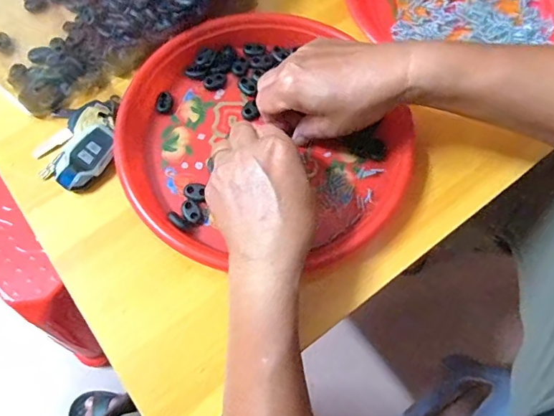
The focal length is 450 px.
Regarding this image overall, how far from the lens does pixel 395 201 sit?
14.71 inches

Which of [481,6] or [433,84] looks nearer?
[433,84]

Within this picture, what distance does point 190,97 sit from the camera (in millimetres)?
405

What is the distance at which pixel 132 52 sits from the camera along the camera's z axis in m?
0.400

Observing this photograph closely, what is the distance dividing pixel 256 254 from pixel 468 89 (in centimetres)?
17.7

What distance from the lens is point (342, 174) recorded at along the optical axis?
0.383 metres

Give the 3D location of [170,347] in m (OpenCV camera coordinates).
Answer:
(-0.077, 0.101, 0.321)

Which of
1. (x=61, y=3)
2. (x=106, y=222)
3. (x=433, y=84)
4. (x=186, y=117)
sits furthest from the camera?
(x=61, y=3)

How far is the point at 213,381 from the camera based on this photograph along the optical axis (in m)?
0.316

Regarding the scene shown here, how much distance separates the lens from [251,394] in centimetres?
27.1

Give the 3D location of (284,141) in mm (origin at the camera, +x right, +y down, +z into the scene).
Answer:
(5, -46, 310)

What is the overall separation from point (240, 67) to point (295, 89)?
115 mm

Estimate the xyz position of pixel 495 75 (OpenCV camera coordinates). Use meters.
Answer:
(0.141, -0.086, 0.301)

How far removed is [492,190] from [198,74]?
10.87 inches

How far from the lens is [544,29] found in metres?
0.450

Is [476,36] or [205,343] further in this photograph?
[476,36]

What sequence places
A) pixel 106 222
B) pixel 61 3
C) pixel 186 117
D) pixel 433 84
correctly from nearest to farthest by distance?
1. pixel 433 84
2. pixel 106 222
3. pixel 186 117
4. pixel 61 3

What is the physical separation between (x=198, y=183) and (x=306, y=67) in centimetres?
12.7

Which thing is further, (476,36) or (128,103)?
(476,36)

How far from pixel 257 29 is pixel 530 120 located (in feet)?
0.779

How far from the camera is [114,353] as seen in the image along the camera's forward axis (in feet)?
1.040

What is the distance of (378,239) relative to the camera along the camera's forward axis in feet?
1.264

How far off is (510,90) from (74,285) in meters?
0.336
